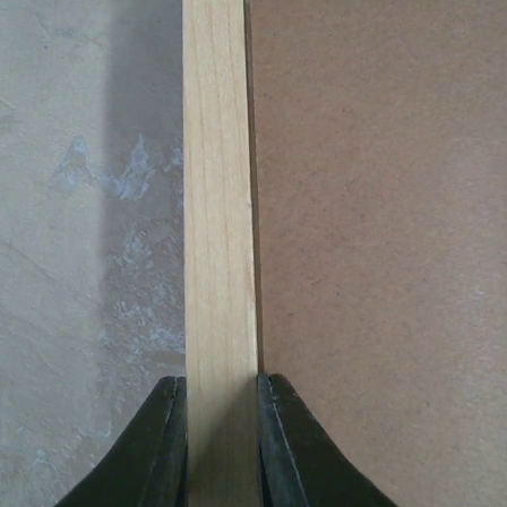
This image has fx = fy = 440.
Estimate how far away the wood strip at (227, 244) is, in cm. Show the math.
Physical span ≈ 1.4 cm
Opposite edges: (184, 245), (252, 244)
Apparent span = √((252 - 184)² + (245 - 244)²) = 68 px
Depth = focal length × physical span / apparent span = 440 × 1.4 / 68 = 9.1 cm
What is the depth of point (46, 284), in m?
0.218
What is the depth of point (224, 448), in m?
0.074
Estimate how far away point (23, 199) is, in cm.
23.3
